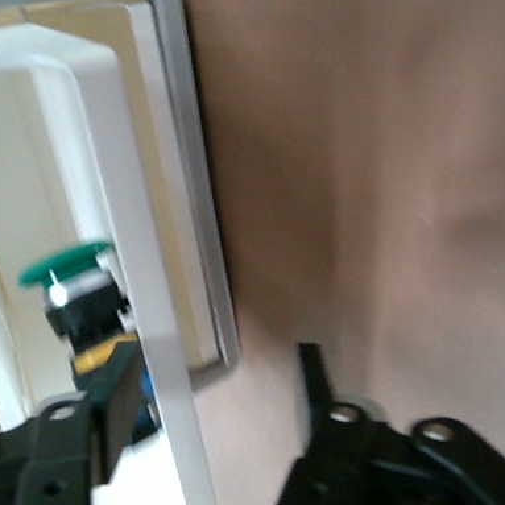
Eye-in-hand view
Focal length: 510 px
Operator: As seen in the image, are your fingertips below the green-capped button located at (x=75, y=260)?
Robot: yes
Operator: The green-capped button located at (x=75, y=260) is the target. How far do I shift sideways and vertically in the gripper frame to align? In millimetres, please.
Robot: left: 59 millimetres / up: 32 millimetres
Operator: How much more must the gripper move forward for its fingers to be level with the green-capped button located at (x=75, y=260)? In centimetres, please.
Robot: 4 centimetres
